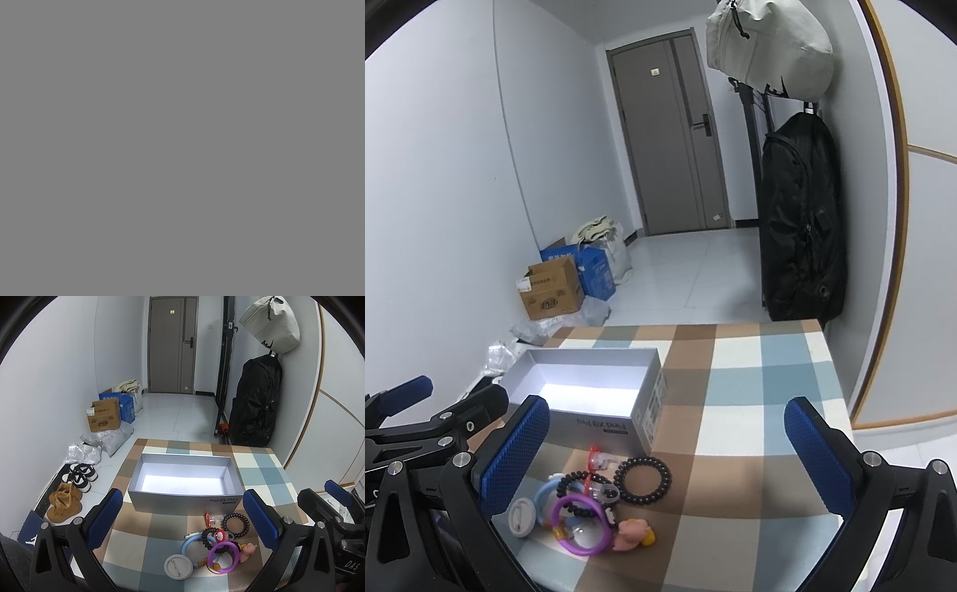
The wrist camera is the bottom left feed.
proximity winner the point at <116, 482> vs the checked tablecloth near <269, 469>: the point at <116, 482>
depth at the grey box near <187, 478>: 30 centimetres
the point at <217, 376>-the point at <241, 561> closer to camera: the point at <241, 561>
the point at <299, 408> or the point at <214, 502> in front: the point at <214, 502>
